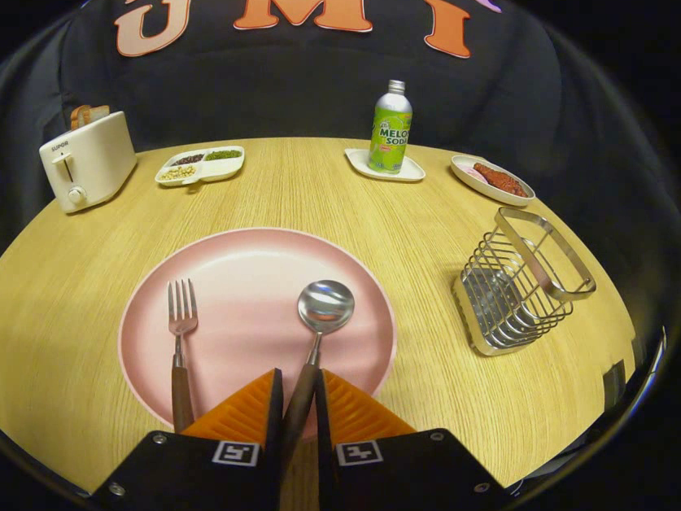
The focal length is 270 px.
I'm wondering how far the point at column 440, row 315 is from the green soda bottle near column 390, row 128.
around 32.2 cm
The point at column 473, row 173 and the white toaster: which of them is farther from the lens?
the point at column 473, row 173
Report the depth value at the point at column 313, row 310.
around 19.8 cm
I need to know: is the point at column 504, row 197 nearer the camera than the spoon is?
nope
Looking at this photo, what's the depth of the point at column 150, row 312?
around 17.0 cm
